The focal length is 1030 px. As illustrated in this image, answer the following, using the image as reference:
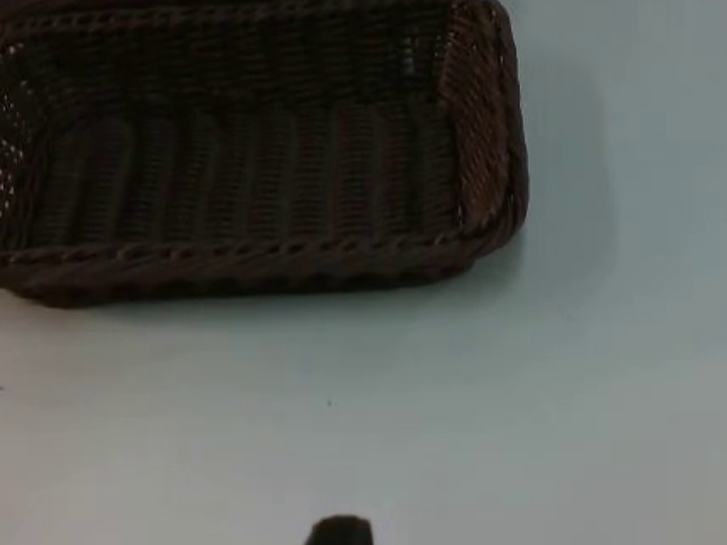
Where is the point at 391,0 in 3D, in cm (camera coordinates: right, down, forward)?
(1.5, -14.6, 56.2)

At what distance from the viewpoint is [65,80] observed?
0.60 m

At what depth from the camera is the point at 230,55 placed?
0.58 metres

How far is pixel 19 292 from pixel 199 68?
6.40 inches

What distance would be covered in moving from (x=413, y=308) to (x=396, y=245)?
0.06m

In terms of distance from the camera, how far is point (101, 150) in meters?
0.59

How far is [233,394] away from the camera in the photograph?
48.0 centimetres

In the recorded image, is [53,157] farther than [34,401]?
Yes

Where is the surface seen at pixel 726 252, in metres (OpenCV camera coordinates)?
(0.177, -0.010, 0.500)

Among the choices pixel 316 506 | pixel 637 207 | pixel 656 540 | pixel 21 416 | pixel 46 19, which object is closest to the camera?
pixel 656 540

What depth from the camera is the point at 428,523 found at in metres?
0.42

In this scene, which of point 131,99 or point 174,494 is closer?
point 174,494

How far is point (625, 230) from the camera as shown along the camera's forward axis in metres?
0.52

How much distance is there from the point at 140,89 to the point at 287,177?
109 millimetres

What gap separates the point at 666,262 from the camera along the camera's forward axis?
1.640 feet

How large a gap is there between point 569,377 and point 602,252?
0.08 m

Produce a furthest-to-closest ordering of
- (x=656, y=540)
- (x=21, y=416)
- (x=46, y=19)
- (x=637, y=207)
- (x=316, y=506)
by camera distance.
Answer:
1. (x=46, y=19)
2. (x=637, y=207)
3. (x=21, y=416)
4. (x=316, y=506)
5. (x=656, y=540)

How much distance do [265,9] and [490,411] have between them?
0.851 ft

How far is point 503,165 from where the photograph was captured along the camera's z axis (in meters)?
0.47

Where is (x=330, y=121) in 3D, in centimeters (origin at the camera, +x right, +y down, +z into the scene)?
(-1.8, -8.5, 58.5)

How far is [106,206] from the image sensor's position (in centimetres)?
55.7

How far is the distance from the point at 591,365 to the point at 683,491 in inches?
2.86

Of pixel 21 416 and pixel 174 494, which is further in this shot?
pixel 21 416
